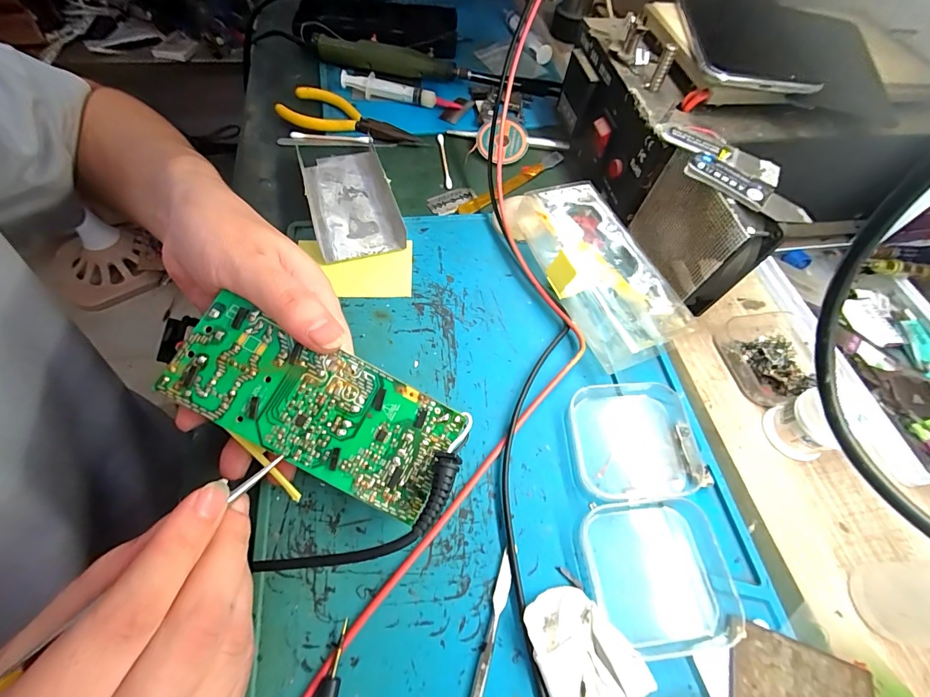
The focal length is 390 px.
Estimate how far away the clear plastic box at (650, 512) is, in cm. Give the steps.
Edges: (608, 384), (675, 658)
Physical size: about 15.1 cm
Size in pixels = sqrt((675 - 608)^2 + (658 - 384)^2) = 282 px
Distance = focal length * physical size / size in pixels = 390 * 15.1 / 282 = 20.9 cm
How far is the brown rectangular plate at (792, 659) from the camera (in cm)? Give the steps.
Edges: (730, 675), (871, 675)
Physical size: about 6.2 cm
Size in pixels = 871 - 730 = 141 px
Distance = focal length * physical size / size in pixels = 390 * 6.2 / 141 = 17.1 cm
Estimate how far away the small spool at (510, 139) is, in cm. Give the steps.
Edges: (475, 141), (528, 141)
Physical size: about 4.8 cm
Size in pixels = 528 - 475 = 53 px
Distance = focal length * physical size / size in pixels = 390 * 4.8 / 53 = 35.3 cm
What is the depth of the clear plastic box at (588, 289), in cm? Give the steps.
Edges: (537, 190), (654, 356)
Physical size: about 14.2 cm
Size in pixels = sqrt((654 - 537)^2 + (356 - 190)^2) = 203 px
Distance = focal length * physical size / size in pixels = 390 * 14.2 / 203 = 27.3 cm
